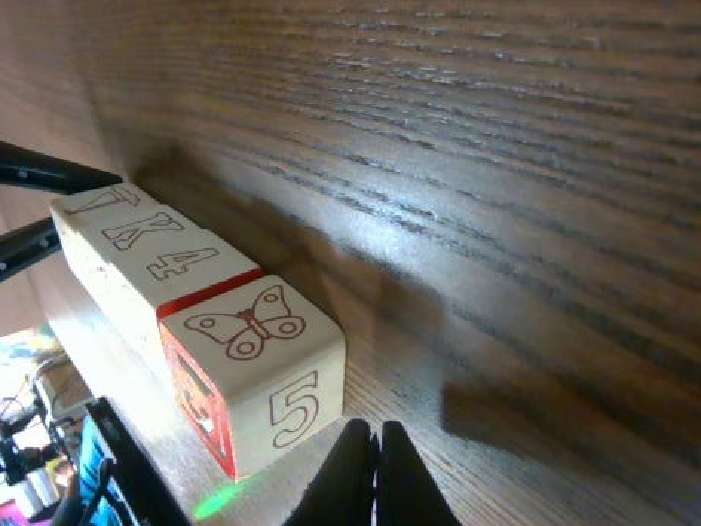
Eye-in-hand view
Can you estimate how wide the butterfly block at pixel (254, 343) actually is? Answer: 3.9 cm
How far is the butterfly block at pixel (254, 343) from where the picture was taken? Answer: 10.1 cm
